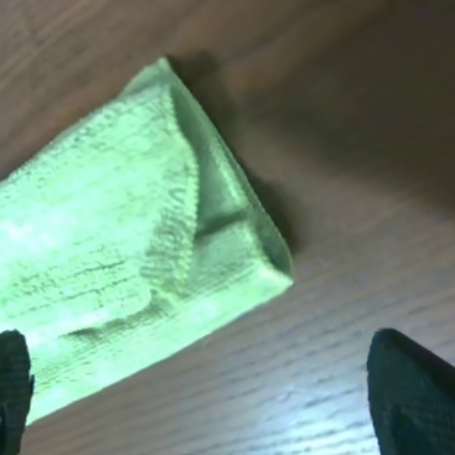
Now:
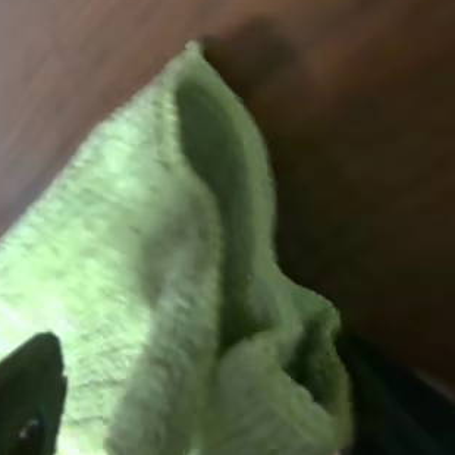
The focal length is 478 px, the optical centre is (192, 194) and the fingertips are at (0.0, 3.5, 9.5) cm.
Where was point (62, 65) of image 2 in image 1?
[39, 51]
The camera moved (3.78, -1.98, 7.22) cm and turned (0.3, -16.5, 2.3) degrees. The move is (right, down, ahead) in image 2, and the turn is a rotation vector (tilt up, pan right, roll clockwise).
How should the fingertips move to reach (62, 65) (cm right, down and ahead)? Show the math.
In image 1: (39, 51)
Lens distortion: small
With the camera's turn undone = (39, 51) rotated by (-0.3, 16.5, -2.3) degrees = (176, 64)
Parallax in x = 176 - 62 = 114 px
Pixels from centre = 176 - 192 = -16 px
Depth = (focal length * move right - pixels from centre * move ahead) / parallax = (478 * 3.78 - (-16) * 7.22) / 114 = (1806.84 - (-115.52)) / 114 = 1922.36 / 114 = 16.9 cm
Right of the camera = (x - centre x) * depth / focal length = (62 - 192) * 16.9 / 478 = -4.6 cm
Down from the camera = (y - centre y) * depth / focal length = (65 - 194) * 16.9 / 478 = -4.6 cm
From the fingertips = (right, down, depth) - fingertips = (-4.6, -4.6, 16.9) - (0.0, 3.5, 9.5) = (-4.6, -8.1, 7.4) cm
If I closed now, would that point be between the fingertips? no
